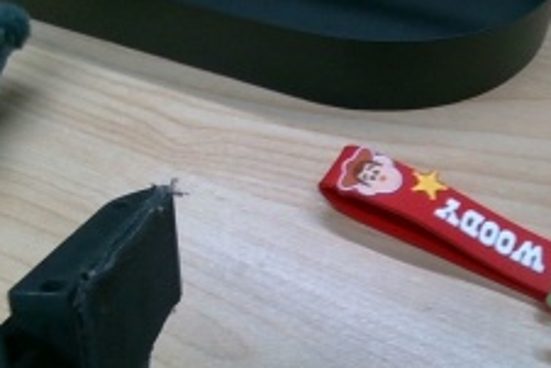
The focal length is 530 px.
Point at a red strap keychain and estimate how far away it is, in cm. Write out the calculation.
Position in the image: (396, 196)
Endpoints: (430, 252), (458, 190)
Apparent span = √((458 − 430)² + (252 − 190)²) = 68 px
Physical span ≈ 2.0 cm
Distance from the camera = focal length × physical span / apparent span = 530 × 2.0 / 68 = 15.6 cm
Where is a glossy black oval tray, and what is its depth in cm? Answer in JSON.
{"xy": [357, 8], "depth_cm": 23.1}
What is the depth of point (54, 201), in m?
0.168
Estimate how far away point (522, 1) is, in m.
0.235
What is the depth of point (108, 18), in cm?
20.8
